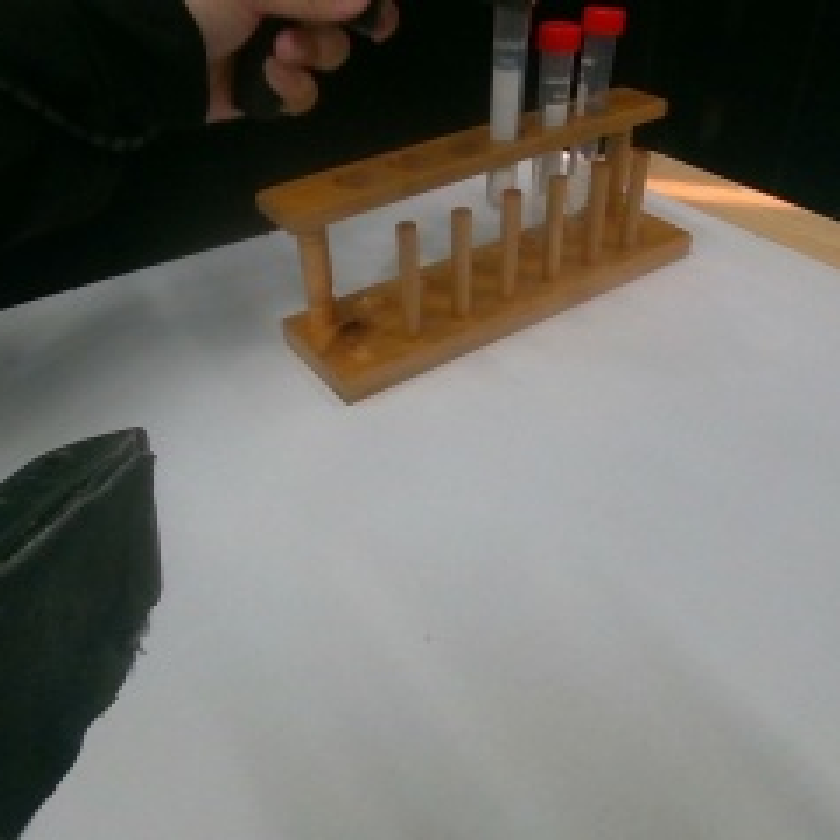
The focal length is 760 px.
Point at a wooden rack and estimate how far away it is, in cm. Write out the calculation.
Position in the image: (372, 337)
Opposite edges: (451, 137), (510, 335)
Size in pixels = √((510 - 451)² + (335 - 137)²) = 207 px
Physical size ≈ 10.5 cm
Depth = focal length · physical size / size in pixels = 760 · 10.5 / 207 = 38.6 cm
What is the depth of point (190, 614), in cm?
27.4
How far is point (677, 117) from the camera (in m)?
1.527
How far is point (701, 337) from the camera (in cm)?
39.4
